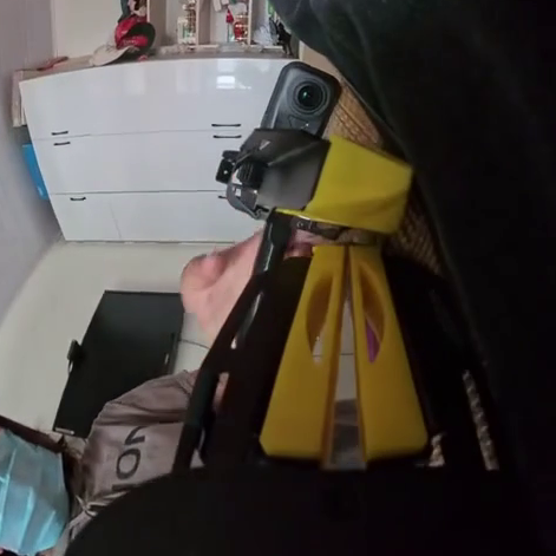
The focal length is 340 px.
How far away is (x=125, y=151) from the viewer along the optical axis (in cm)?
239.9

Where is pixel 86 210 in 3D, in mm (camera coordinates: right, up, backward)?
(-1684, 537, -2720)

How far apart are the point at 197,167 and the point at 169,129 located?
355 millimetres

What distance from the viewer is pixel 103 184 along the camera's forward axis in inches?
101.08

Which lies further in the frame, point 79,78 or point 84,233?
point 84,233

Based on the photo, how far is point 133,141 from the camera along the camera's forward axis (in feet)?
7.707

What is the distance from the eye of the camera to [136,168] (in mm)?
2483

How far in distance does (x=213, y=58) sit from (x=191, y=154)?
709 millimetres

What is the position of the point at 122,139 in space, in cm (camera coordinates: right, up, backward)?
(-122.0, 99.5, -233.9)

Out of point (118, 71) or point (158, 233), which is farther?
point (158, 233)

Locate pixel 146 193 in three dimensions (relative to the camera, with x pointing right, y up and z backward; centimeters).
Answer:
(-107.5, 65.4, -261.6)

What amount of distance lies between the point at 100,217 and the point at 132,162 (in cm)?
63.0

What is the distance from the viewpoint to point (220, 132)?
2318 millimetres

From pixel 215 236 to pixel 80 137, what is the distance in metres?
1.372

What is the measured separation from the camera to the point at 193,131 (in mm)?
2309

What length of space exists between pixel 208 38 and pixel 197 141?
3.321 feet

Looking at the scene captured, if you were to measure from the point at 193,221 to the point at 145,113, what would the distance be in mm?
931

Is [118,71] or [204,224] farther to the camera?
[204,224]

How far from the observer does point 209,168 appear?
2.483m

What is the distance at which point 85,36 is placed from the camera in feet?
7.613

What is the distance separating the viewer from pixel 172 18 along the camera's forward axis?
236.8 cm
